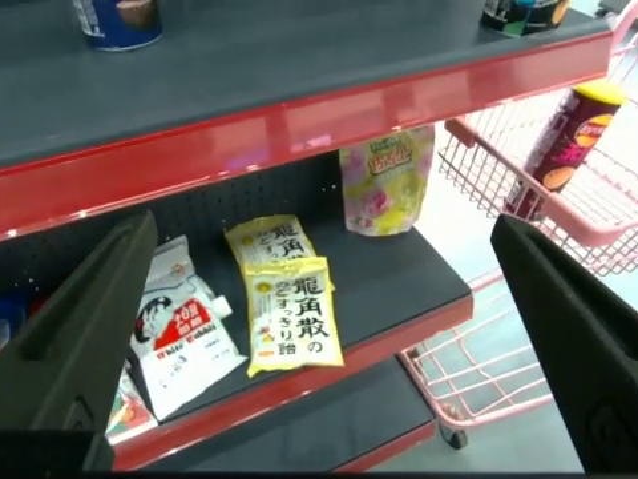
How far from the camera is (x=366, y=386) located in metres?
0.99

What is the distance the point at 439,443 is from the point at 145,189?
980 millimetres

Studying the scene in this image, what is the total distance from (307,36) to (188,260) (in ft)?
1.32

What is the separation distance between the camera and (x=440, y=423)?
101.8cm

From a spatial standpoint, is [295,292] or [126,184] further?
[295,292]

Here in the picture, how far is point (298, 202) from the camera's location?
797 mm

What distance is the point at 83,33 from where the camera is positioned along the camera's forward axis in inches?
15.05

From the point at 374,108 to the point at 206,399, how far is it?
1.401ft

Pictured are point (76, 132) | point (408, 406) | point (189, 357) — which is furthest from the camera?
point (408, 406)

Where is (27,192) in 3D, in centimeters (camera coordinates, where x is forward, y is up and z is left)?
(25.2, 2.8, 17.6)

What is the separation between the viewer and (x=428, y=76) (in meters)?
0.35

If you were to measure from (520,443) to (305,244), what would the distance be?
751 millimetres

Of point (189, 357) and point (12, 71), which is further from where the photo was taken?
point (189, 357)

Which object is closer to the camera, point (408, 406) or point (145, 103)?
point (145, 103)

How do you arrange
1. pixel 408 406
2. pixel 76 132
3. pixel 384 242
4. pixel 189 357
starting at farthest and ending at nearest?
1. pixel 408 406
2. pixel 384 242
3. pixel 189 357
4. pixel 76 132

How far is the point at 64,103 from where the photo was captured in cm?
29.3

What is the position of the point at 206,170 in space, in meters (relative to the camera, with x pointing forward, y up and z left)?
(0.295, 0.046, 0.077)

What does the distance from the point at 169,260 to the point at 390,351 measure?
1.185ft

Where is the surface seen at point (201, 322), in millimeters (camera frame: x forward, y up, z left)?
(595, -116, 164)

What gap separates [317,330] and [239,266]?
17.6cm

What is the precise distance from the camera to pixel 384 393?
0.98 m

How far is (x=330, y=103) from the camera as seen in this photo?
0.32 metres

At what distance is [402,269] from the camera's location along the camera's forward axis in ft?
2.41
